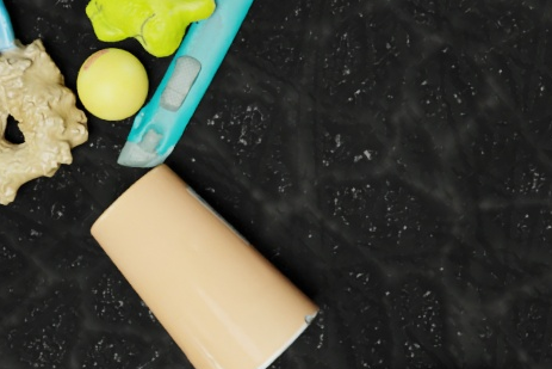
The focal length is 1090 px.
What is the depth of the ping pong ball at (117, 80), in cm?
62.1
